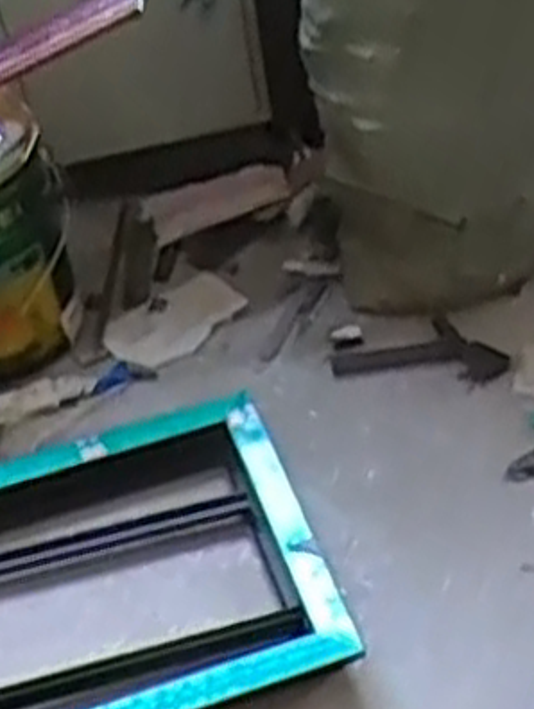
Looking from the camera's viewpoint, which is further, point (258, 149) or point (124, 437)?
point (258, 149)

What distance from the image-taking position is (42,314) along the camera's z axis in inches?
76.46

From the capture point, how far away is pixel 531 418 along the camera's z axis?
5.924 ft

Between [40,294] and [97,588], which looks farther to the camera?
[40,294]

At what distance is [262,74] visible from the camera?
2.16m

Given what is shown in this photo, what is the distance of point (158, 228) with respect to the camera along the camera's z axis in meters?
2.25

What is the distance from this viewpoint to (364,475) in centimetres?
177.5

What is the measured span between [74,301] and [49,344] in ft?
0.33

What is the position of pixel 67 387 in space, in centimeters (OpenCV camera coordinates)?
(-30.4, 5.4, 196.7)

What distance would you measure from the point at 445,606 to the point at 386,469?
24.9 centimetres

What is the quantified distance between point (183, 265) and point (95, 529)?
0.57 m

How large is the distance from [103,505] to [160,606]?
174mm

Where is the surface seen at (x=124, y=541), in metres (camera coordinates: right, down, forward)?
(-0.193, 0.255, 1.709)

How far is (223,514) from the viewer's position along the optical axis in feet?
5.64

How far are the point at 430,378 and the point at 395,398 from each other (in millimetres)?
65

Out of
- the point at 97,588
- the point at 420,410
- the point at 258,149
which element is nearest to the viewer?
the point at 97,588

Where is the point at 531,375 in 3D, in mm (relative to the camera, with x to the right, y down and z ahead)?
(396, 30, 1865)

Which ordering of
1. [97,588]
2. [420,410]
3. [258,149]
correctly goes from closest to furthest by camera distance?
[97,588] < [420,410] < [258,149]

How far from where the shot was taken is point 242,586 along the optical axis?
5.512ft

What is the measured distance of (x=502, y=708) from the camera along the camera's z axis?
145.8 centimetres

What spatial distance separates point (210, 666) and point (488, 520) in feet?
1.47

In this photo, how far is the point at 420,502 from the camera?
1711 millimetres
